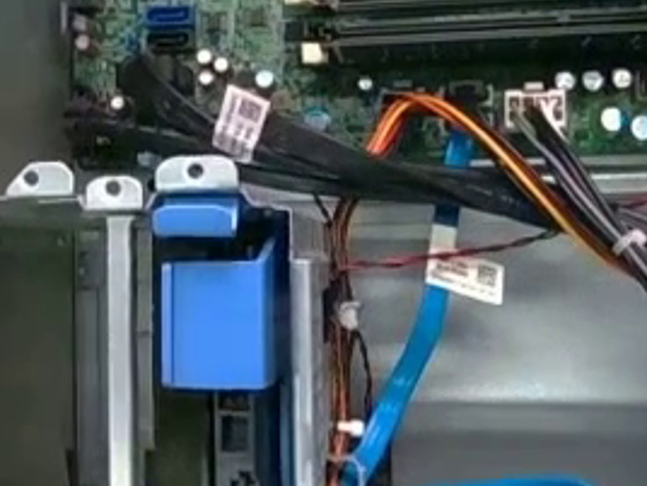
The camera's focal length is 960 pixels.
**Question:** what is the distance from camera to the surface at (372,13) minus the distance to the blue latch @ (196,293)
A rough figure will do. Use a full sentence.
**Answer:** The additional distance from the camera to the surface at (372,13), beyond the blue latch @ (196,293), is 13 cm.

